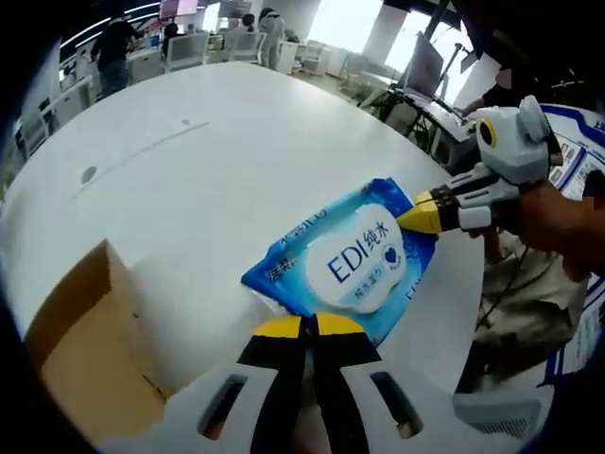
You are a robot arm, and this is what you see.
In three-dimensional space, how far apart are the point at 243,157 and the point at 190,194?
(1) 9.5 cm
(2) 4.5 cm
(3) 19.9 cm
1

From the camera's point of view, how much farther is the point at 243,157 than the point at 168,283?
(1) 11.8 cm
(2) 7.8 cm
1

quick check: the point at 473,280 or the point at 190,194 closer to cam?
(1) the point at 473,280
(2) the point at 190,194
2

